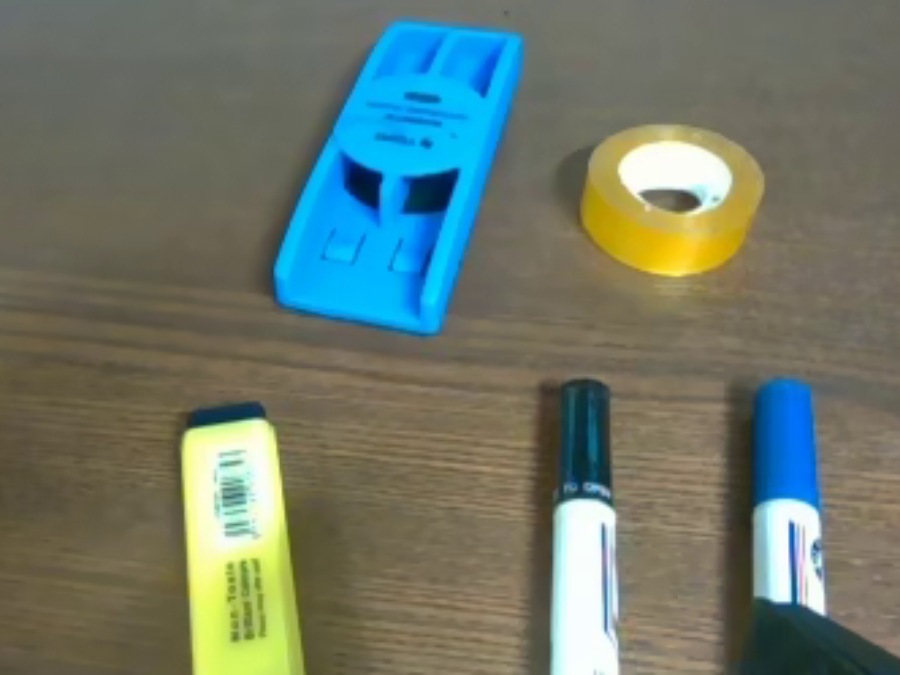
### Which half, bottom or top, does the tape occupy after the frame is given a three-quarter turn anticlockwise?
bottom

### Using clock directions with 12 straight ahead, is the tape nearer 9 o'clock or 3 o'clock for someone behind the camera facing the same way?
3 o'clock

